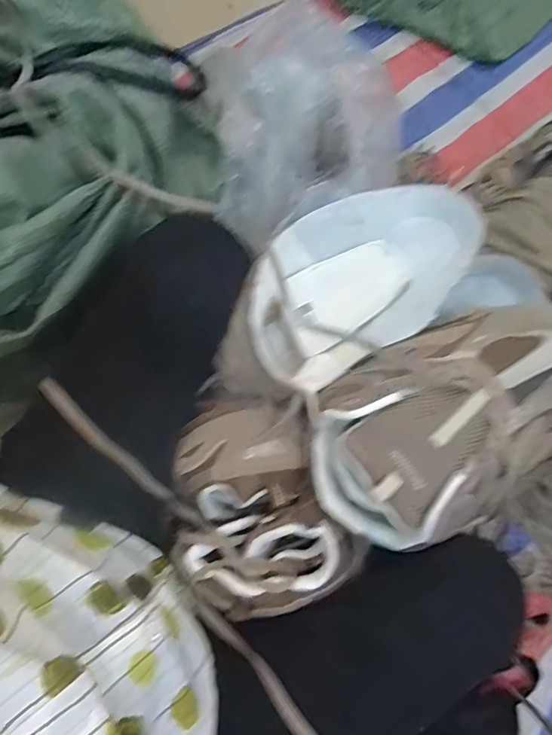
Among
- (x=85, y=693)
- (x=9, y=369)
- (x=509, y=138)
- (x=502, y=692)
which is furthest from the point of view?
(x=509, y=138)

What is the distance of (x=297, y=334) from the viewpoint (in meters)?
0.516

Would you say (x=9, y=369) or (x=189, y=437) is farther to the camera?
(x=9, y=369)

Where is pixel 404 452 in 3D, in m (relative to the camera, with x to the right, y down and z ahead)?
(0.096, 0.063, 0.367)

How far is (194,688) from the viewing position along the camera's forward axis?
351 millimetres

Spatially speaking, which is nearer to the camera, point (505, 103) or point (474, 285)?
point (474, 285)

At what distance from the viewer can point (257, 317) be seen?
0.519 m

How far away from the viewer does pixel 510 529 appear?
2.594 feet

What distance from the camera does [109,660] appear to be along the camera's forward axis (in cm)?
31.8

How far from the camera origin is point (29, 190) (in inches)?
16.58

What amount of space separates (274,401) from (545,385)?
231 millimetres

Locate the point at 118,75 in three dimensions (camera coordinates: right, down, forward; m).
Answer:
(-0.153, -0.284, 0.479)

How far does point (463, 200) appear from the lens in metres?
0.481

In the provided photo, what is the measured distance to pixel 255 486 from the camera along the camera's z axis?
421 millimetres

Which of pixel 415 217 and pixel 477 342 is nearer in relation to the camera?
pixel 477 342

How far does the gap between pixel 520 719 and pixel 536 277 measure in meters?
0.637

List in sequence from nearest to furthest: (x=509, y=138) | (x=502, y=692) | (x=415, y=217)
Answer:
(x=415, y=217)
(x=502, y=692)
(x=509, y=138)

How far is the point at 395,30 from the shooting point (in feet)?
3.446

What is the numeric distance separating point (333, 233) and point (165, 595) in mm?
370

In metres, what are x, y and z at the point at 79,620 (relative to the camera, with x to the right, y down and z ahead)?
(-0.131, 0.169, 0.327)

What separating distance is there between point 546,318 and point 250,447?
0.874 feet

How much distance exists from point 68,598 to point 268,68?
0.586m

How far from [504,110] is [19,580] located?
44.88 inches
